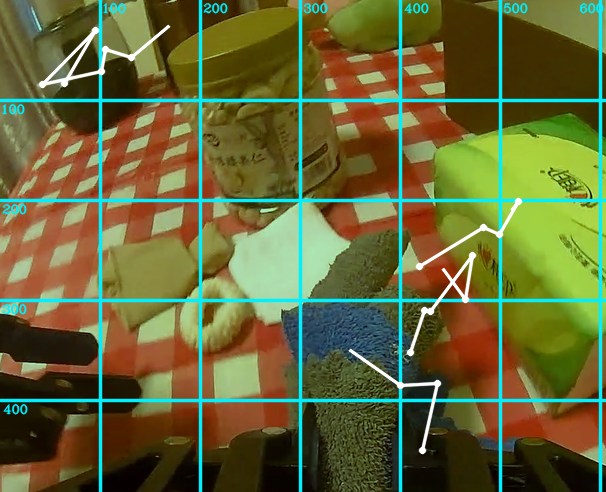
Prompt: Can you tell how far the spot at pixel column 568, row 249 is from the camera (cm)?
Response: Depth: 14.9 centimeters.

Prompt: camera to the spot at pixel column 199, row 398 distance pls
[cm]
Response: About 23.6 centimeters from the camera.

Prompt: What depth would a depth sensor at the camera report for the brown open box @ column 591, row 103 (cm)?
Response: 21.7 centimeters, roughly.

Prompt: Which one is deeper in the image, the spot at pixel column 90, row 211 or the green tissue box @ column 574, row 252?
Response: I'd go with the spot at pixel column 90, row 211.

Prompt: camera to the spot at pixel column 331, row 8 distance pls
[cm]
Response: I'd estimate 48.8 centimeters.

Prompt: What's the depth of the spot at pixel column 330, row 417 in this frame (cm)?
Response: Around 10.9 centimeters.

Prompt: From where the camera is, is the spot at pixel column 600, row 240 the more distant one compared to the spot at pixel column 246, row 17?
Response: Nope.

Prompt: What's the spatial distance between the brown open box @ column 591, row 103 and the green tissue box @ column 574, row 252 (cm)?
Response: Best guess: 13.4 centimeters.

